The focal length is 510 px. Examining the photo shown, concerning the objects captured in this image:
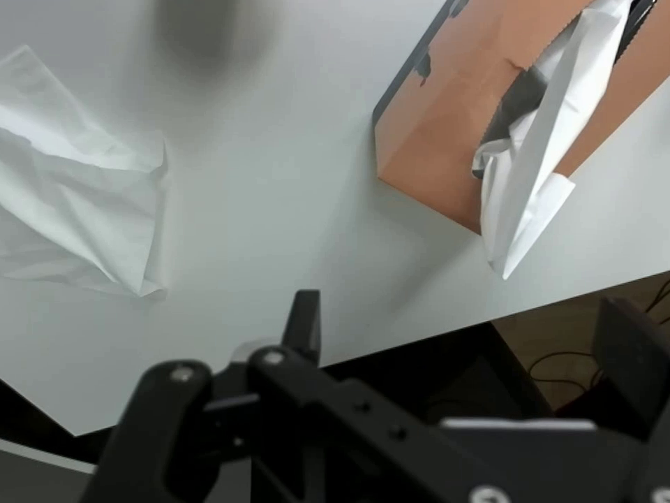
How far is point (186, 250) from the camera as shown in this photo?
0.562 m

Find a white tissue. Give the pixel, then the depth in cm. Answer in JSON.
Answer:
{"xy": [553, 132], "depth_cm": 27.4}

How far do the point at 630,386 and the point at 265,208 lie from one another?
428mm

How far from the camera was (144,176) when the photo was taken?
0.476 meters

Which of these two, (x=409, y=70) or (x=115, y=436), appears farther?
(x=409, y=70)

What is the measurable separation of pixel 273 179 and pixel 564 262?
1.077 feet

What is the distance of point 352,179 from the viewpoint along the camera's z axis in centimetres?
50.2

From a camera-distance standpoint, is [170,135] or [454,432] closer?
[454,432]

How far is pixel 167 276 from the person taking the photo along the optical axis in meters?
0.587

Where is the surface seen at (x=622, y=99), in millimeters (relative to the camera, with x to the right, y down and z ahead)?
(183, -97, 318)

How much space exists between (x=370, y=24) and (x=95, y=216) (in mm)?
311

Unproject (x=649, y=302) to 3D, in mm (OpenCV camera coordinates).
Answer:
(971, 156, 1529)

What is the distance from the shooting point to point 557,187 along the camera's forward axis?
0.286m

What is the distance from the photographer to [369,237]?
54.4 centimetres

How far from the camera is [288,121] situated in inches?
18.43

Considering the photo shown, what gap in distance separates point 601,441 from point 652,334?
4.9 cm

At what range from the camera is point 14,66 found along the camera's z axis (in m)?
0.447

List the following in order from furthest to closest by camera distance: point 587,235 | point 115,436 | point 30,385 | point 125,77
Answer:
point 30,385 → point 587,235 → point 125,77 → point 115,436
